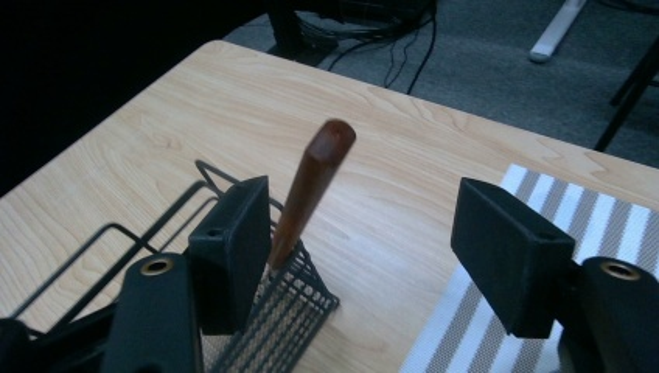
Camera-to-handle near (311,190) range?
It's 0.10 metres away.

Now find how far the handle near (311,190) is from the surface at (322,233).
Around 0.22 metres.

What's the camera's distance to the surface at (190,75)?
I'd estimate 0.51 metres.

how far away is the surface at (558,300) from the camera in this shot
Around 0.07 metres.

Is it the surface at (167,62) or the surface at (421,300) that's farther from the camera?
It's the surface at (167,62).

